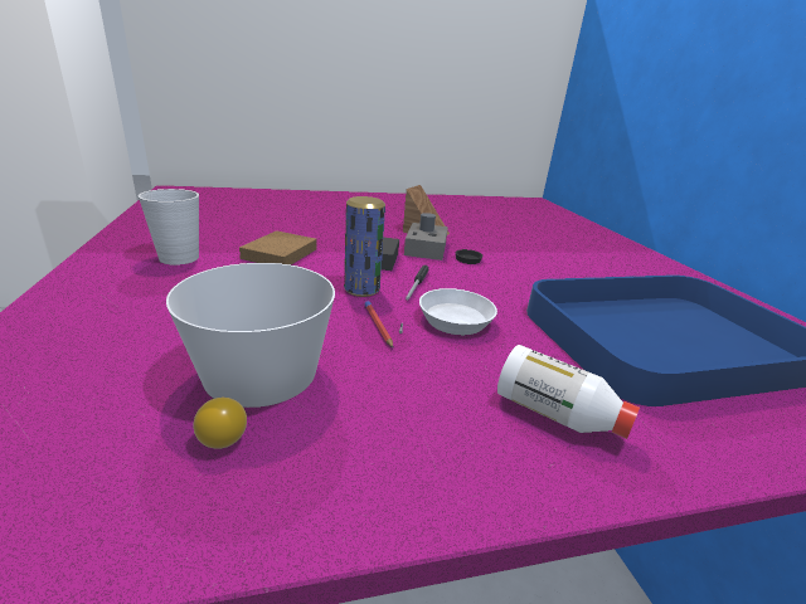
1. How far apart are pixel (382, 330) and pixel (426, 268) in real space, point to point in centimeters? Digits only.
21.1
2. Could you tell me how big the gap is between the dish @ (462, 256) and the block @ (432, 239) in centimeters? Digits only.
2.1
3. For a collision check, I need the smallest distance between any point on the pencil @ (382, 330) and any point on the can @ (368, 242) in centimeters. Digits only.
2.6
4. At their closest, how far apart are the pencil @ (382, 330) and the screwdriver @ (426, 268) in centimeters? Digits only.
5.2
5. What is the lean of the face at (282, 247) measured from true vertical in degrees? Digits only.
90
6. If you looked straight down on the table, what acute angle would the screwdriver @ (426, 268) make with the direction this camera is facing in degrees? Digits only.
12
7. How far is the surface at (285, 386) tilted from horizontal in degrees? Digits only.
78
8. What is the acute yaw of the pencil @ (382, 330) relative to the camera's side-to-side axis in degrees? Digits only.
71
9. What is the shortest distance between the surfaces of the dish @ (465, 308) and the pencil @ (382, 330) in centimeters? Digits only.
5.4
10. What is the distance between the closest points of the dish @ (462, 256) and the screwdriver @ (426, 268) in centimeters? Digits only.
8.4
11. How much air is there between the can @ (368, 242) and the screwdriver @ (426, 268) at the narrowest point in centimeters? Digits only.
4.2
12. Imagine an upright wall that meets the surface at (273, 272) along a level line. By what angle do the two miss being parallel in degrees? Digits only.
11
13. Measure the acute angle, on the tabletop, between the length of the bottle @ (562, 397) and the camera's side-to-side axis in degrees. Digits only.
36
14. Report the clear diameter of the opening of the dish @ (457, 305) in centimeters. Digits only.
9.8
